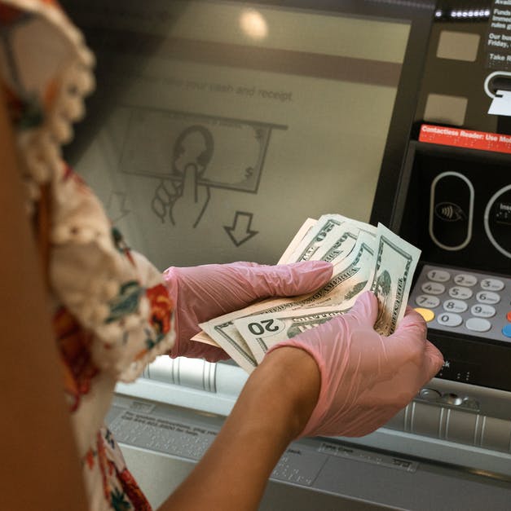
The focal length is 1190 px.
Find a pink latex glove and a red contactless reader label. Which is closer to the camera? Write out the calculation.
Pink latex glove: at (364, 370), depth ≈ 88.1 cm
Red contactless reader label: at (491, 142), depth ≈ 104.6 cm
Depths: 88.1 < 104.6
Closer to the camera: pink latex glove
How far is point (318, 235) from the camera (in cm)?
105.0
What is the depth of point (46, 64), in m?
0.579
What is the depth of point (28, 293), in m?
0.595
